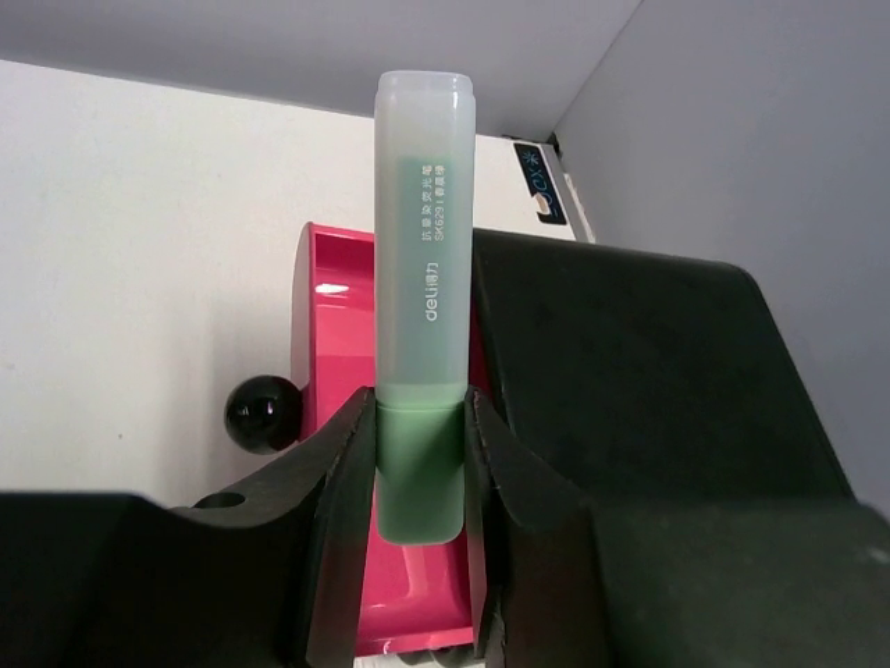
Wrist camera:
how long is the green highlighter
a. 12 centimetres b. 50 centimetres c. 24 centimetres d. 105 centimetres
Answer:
a. 12 centimetres
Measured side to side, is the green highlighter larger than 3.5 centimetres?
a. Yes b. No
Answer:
b. No
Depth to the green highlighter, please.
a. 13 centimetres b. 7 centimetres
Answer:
a. 13 centimetres
